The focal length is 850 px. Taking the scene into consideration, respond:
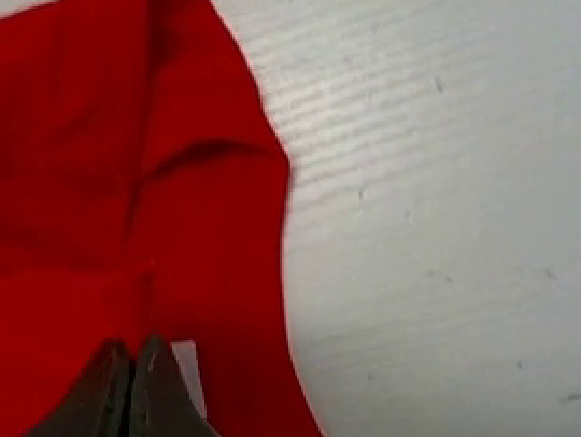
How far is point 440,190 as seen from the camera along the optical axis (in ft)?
0.88

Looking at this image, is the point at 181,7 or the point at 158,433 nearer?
the point at 158,433

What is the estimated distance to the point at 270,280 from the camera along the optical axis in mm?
267

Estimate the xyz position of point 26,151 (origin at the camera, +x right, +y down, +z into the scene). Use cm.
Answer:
(-8.7, -2.2, 27.0)

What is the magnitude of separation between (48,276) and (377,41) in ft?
0.42

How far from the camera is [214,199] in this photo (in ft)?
0.88

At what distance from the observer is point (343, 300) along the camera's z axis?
0.874 feet

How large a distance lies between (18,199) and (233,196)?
2.81 inches

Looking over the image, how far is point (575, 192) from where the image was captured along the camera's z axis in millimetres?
264

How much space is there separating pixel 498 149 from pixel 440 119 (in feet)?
0.06

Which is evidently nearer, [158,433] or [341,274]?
[158,433]

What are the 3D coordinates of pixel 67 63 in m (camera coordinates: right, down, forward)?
(-0.073, -0.051, 0.271)

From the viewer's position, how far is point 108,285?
266 millimetres

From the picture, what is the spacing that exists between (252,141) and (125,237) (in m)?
0.05

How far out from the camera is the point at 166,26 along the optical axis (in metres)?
0.27

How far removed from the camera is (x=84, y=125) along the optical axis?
269 mm

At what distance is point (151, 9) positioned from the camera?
0.899ft

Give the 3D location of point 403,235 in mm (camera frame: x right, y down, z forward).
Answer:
(34, 6, 267)

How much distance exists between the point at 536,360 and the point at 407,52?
10.1cm

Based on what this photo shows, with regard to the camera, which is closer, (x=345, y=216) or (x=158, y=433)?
(x=158, y=433)
